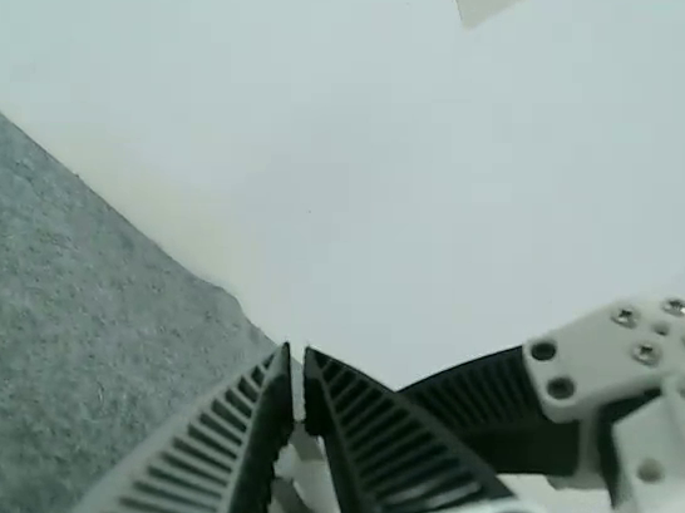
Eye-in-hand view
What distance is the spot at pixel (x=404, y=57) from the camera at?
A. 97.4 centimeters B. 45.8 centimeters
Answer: B
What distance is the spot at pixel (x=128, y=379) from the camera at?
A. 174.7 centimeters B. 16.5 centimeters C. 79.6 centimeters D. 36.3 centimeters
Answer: D
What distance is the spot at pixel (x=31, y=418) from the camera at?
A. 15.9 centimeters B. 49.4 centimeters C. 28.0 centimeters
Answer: C
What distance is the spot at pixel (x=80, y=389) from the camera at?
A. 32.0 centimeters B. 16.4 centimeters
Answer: A
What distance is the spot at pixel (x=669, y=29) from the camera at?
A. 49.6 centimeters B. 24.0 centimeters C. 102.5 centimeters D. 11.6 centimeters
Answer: A
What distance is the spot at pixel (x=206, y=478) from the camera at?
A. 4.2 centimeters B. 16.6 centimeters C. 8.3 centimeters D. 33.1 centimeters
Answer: C
